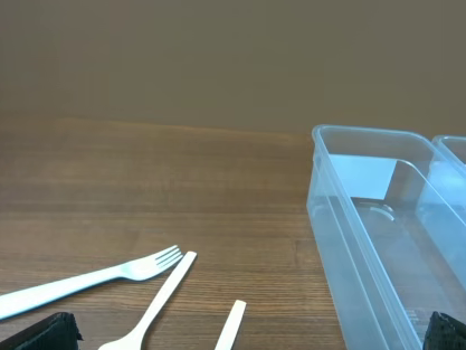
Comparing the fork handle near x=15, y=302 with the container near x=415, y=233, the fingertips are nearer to the fork handle.
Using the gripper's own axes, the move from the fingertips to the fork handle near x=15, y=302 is 18.7 cm left, 12.4 cm down and 14.9 cm forward.
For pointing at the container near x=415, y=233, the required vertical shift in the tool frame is down.
